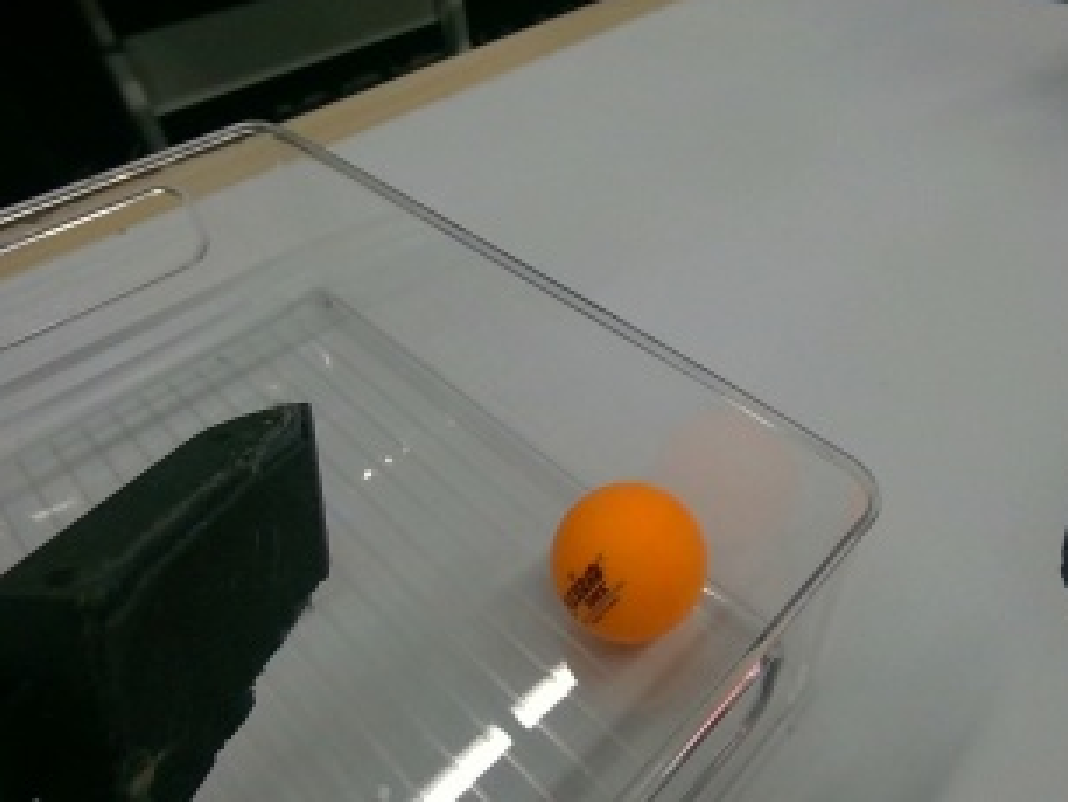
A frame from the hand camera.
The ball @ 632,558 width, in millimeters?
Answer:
39mm
